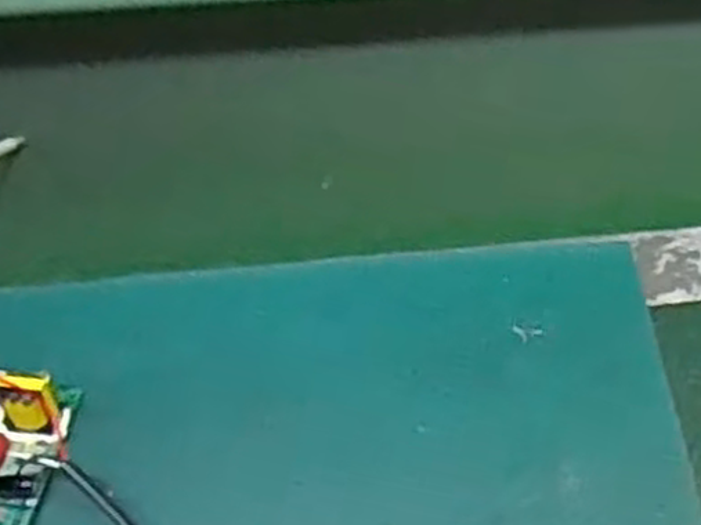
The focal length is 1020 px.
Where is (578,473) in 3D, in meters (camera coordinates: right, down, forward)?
(0.104, 0.096, 0.448)

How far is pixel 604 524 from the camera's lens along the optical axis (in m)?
0.429

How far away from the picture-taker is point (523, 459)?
1.487 feet

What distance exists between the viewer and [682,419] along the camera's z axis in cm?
46.1

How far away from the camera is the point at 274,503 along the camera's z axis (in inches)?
17.64

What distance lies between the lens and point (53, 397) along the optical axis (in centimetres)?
48.0

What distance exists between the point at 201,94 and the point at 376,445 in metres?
0.248

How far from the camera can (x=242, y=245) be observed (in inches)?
22.74

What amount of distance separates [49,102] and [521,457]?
34.1 cm

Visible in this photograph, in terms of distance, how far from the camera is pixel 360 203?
0.603 meters

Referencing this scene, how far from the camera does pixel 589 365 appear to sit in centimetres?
48.4

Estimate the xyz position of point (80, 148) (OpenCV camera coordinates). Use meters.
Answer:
(-0.147, -0.060, 0.606)

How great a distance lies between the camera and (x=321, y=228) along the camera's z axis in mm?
576

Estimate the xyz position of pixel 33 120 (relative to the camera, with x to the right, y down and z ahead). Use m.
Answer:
(-0.173, -0.075, 0.611)

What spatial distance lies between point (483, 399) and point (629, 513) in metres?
0.088

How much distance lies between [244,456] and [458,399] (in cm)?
10.2
